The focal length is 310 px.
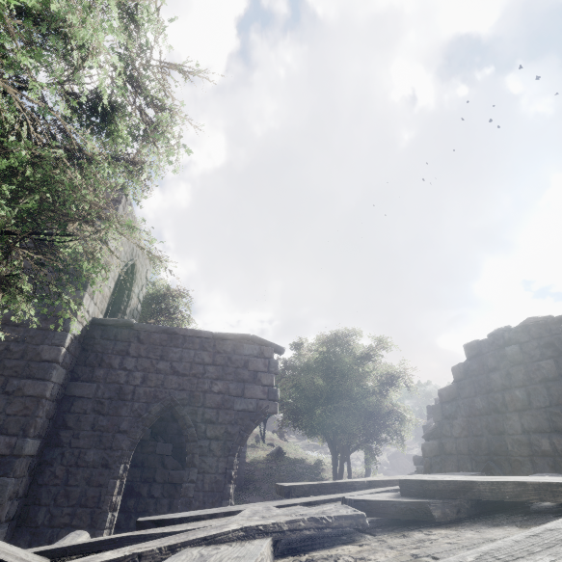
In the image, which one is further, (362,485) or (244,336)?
(244,336)

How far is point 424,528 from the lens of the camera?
2015mm

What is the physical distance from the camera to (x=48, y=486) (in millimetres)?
7434

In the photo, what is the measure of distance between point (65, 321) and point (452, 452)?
1072 centimetres

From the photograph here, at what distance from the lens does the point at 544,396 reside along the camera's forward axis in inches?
235

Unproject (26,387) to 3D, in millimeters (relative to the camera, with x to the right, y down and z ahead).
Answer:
(-6113, 2560, 7313)

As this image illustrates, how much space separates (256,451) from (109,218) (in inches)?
1374

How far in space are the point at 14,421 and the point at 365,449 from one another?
14.5m

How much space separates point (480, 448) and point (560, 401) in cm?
223

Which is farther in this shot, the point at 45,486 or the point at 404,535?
the point at 45,486

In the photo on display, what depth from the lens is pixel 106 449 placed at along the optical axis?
8.03m

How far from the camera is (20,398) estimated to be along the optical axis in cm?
723

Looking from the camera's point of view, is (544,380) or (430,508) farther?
(544,380)

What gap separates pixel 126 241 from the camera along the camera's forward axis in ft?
37.8

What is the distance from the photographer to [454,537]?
1.78 meters

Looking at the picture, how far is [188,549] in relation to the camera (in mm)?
1662

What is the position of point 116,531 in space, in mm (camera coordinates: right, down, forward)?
(-5139, 7816, 9411)

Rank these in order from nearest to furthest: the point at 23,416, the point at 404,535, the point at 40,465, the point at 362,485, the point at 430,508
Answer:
the point at 404,535 → the point at 430,508 → the point at 362,485 → the point at 23,416 → the point at 40,465

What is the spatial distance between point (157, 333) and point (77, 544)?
7837mm

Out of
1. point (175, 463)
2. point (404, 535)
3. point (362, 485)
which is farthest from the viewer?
point (175, 463)

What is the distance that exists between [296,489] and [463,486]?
212cm

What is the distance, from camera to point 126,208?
36.2 ft

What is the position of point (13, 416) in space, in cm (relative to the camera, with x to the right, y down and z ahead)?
(-618, 316, 703)
